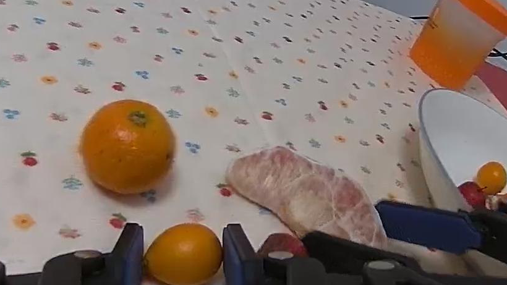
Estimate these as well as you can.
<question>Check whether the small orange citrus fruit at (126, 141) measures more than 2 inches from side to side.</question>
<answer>no</answer>
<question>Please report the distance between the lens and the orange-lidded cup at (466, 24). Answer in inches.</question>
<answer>15.5 inches, roughly.</answer>
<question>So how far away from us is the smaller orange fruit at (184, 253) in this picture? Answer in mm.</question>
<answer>153 millimeters.</answer>
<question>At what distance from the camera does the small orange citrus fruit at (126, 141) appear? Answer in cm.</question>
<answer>Roughly 17.2 centimeters from the viewpoint.</answer>
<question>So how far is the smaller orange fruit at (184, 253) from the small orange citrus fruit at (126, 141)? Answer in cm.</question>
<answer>4.7 centimeters or so.</answer>
